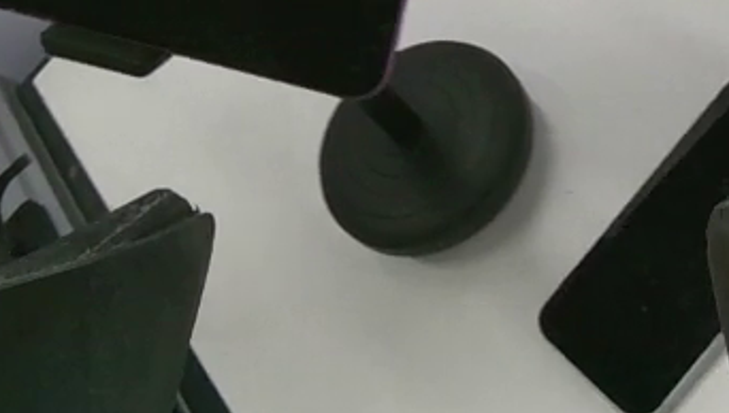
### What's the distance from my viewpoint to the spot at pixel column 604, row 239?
39.7 centimeters

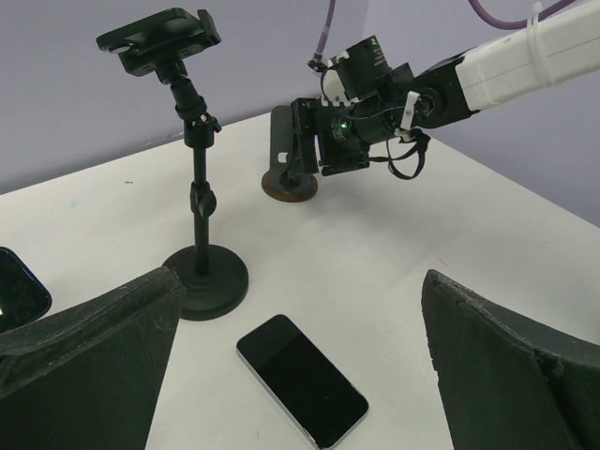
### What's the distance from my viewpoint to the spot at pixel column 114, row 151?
70.0 centimeters

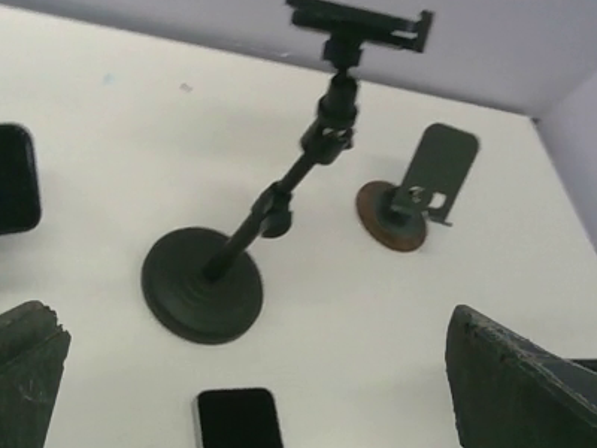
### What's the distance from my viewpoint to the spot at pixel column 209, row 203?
63.2 centimeters

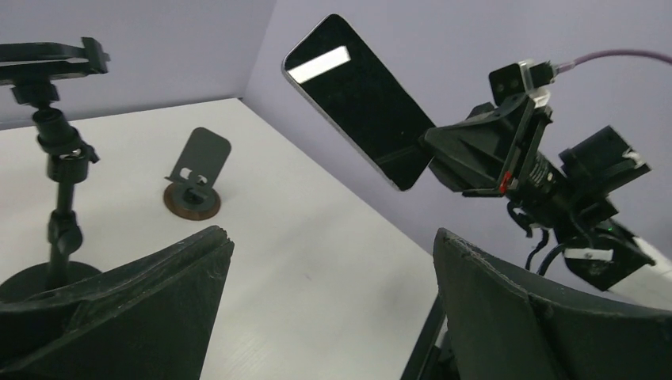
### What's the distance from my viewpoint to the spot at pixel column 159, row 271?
9.4 centimeters

